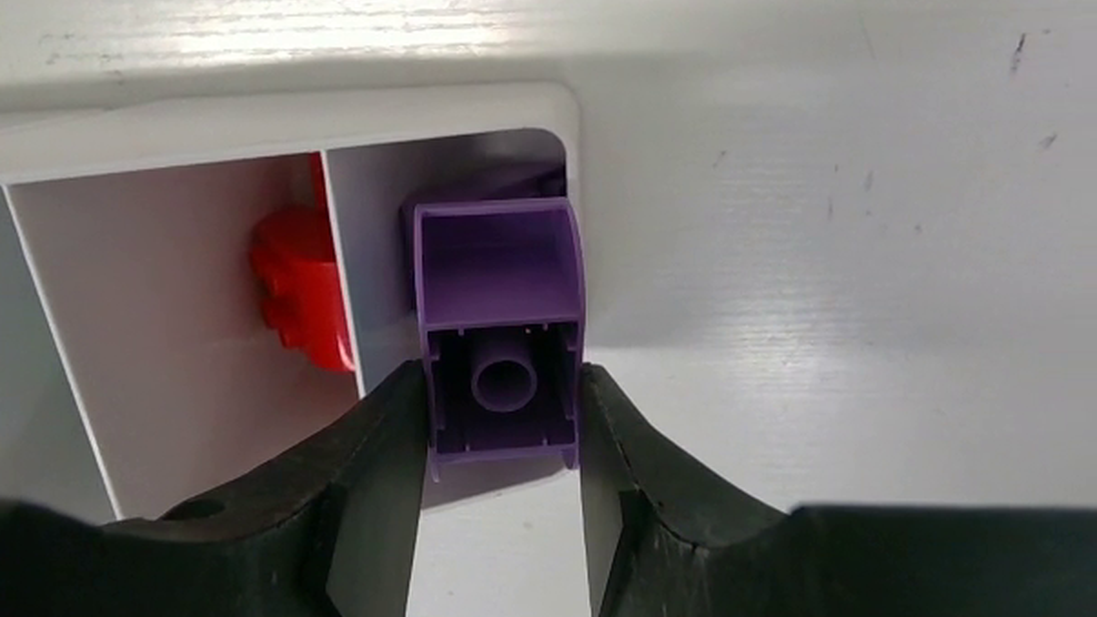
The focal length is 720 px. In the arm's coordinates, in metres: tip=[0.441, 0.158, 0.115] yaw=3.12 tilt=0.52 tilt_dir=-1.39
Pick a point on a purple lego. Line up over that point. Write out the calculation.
Purple lego: pixel (497, 262)
Where the gripper would land: (502, 381)
Offset right in the image ~ -0.002 m
Offset up in the image ~ 0.023 m
Image right, in the arm's axes = (cos(yaw), sin(yaw)) = (cos(3.12), sin(3.12)) = (-1.000, 0.022)
Image up, in the arm's axes = (-sin(yaw), cos(yaw)) = (-0.022, -1.000)
Move = offset right * image right + offset up * image up = -0.002 * (-1.000, 0.022) + 0.023 * (-0.022, -1.000) = (0.001, -0.023) m
Target = tip + move = (0.441, 0.158) + (0.001, -0.023) = (0.442, 0.135) m
Length of the move = sqrt(0.001**2 + (-0.023)**2) = 0.023 m
Lined up before the move (within 0.02 m)? 0.023 >= 0.02, so no
